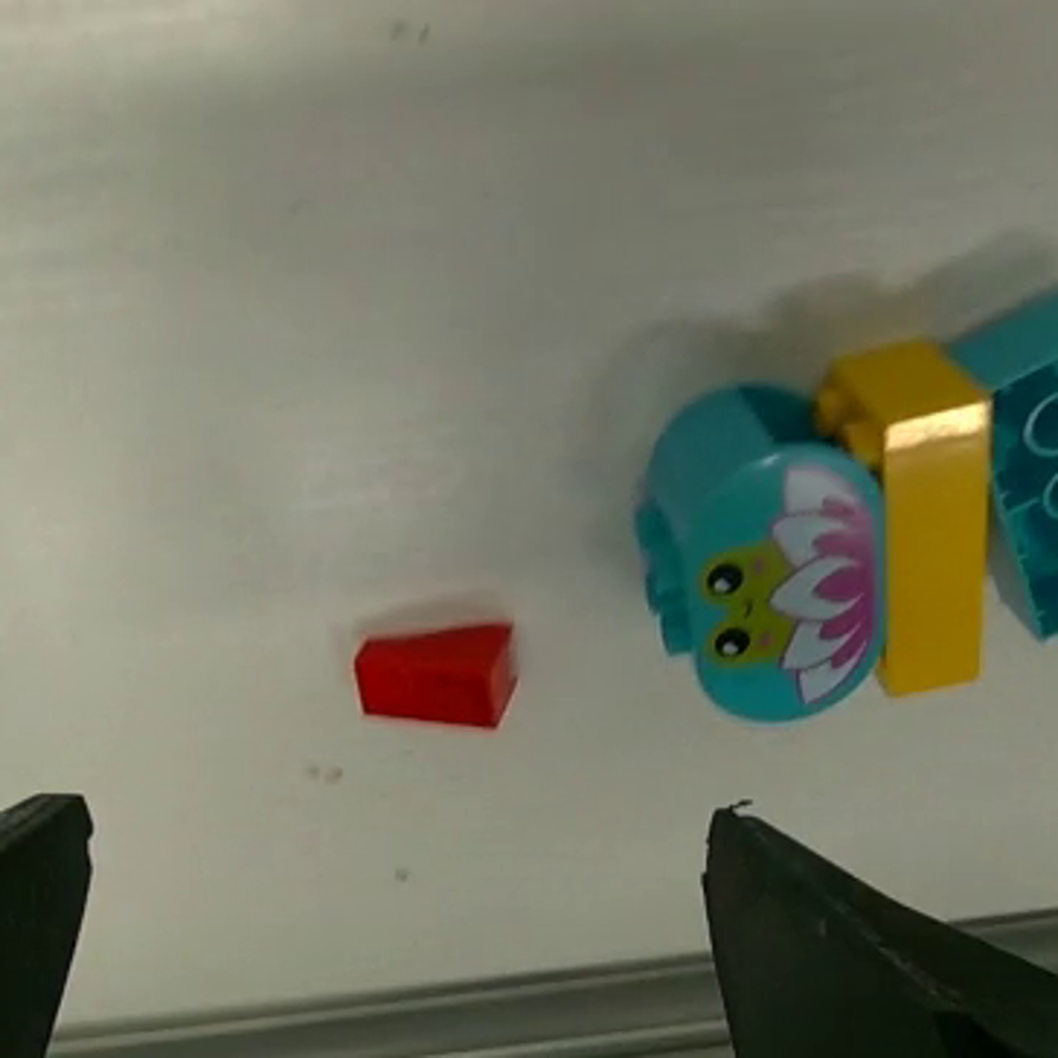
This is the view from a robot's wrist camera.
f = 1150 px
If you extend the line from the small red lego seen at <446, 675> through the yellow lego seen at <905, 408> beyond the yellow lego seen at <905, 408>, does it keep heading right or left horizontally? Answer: Right.
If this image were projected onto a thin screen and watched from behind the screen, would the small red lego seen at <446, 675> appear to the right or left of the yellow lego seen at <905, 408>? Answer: Right.
